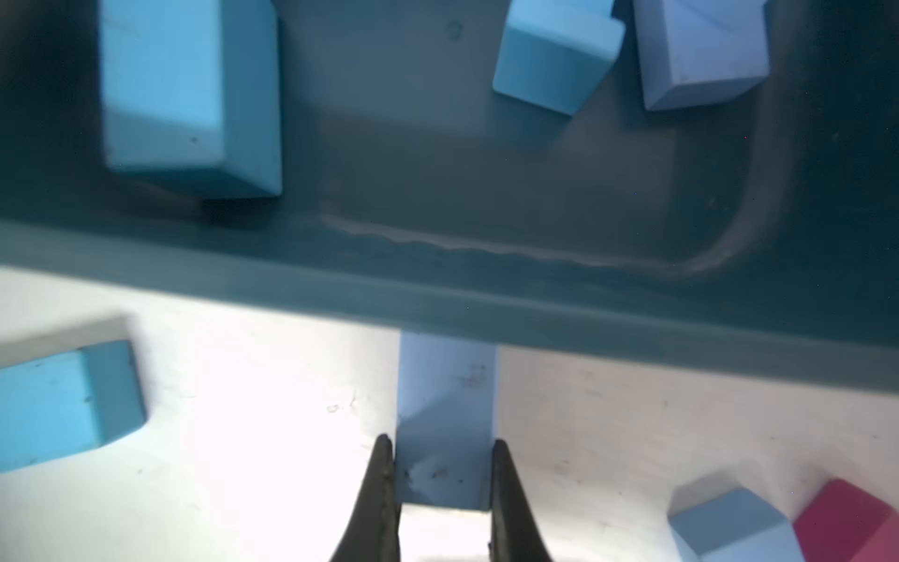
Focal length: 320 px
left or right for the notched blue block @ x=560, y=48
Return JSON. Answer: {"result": "right"}
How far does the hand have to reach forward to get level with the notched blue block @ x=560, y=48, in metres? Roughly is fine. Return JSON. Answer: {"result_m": 0.04}
